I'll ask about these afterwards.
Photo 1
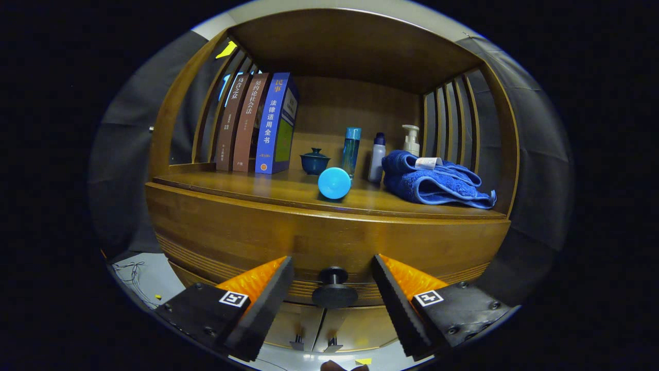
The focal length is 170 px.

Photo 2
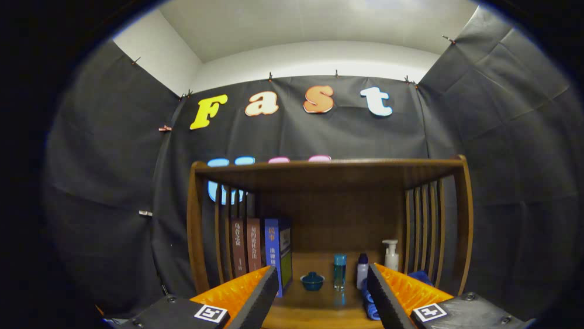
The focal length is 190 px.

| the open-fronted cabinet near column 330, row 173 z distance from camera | 37.2 cm |
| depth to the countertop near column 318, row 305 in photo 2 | 35.4 cm |
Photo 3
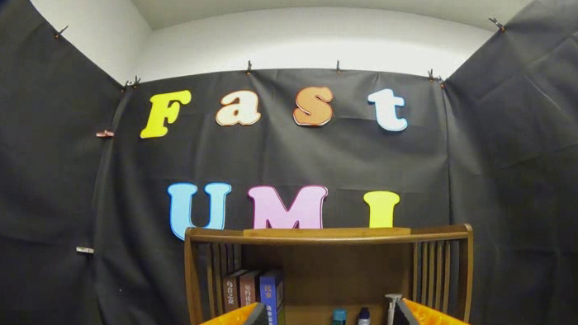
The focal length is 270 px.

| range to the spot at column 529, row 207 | 66.7 cm |
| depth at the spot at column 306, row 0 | 223.0 cm |
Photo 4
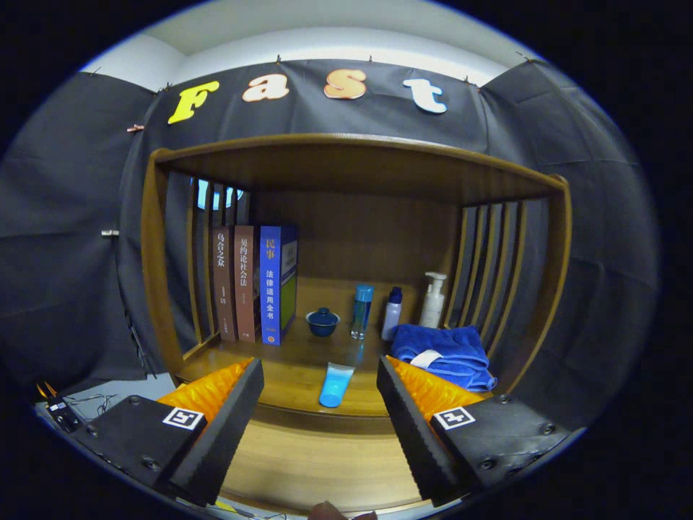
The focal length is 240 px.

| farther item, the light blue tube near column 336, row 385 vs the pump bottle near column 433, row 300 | the pump bottle |
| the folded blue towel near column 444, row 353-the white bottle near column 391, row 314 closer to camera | the folded blue towel |
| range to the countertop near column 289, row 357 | 39.2 cm |
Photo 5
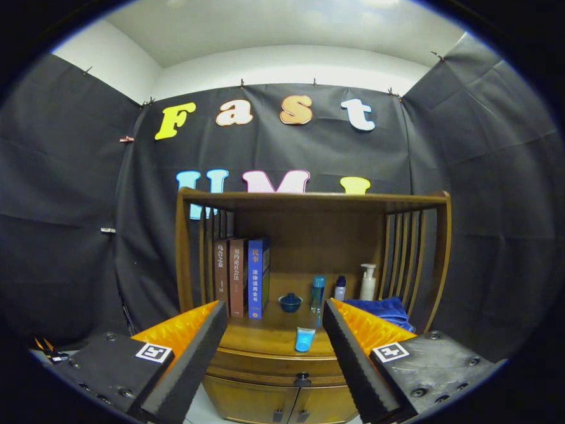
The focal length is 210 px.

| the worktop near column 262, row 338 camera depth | 41.6 cm |
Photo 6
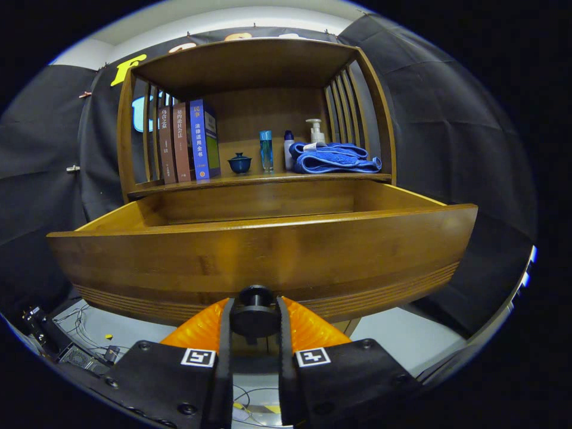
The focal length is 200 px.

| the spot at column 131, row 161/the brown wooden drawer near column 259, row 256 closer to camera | the brown wooden drawer near column 259, row 256 |
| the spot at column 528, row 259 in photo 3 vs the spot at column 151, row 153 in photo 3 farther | the spot at column 151, row 153 in photo 3 |
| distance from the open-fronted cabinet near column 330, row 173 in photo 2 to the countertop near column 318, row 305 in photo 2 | 38.4 cm |
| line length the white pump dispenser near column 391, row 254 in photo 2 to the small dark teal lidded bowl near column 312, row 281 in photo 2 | 25.4 cm |
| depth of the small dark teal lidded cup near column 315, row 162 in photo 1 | 37.3 cm |
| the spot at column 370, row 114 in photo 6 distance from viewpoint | 80.6 cm |
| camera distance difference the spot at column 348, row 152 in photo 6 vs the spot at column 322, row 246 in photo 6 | 25.0 cm |
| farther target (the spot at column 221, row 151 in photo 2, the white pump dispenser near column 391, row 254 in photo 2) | the spot at column 221, row 151 in photo 2 |
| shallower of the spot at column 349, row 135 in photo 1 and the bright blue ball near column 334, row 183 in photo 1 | the bright blue ball near column 334, row 183 in photo 1 |
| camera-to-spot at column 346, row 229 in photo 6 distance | 14.3 cm |
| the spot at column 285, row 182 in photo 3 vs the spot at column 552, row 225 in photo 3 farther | the spot at column 285, row 182 in photo 3 |
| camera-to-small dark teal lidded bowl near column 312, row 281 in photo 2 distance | 45.8 cm |
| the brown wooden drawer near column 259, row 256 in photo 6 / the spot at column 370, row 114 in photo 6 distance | 102.4 cm |
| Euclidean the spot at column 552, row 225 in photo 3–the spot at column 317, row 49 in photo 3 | 197.0 cm |
